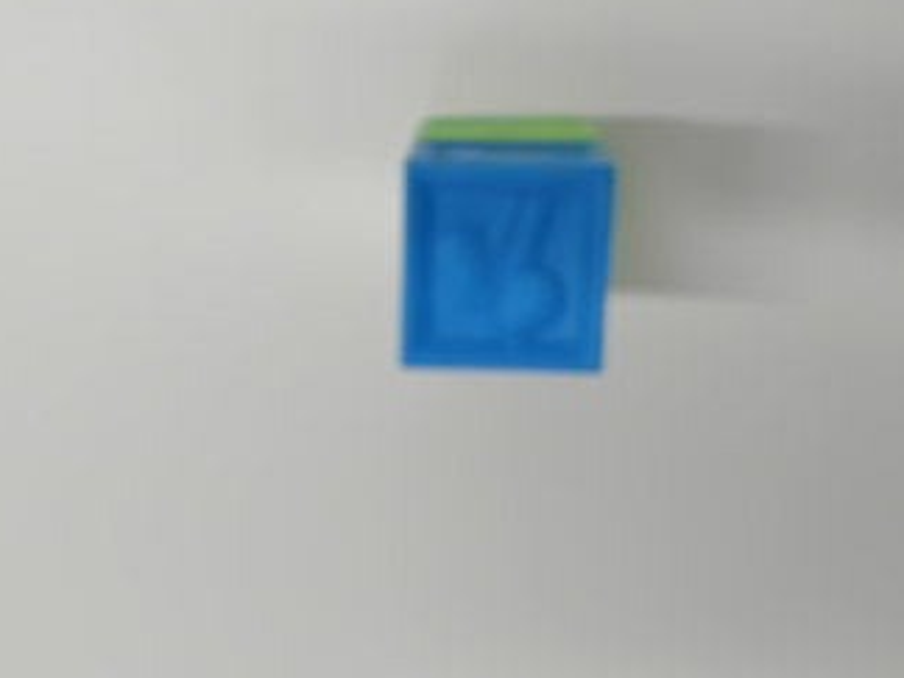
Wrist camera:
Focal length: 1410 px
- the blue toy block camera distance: 0.361 m.
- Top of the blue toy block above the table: 0.105 m.
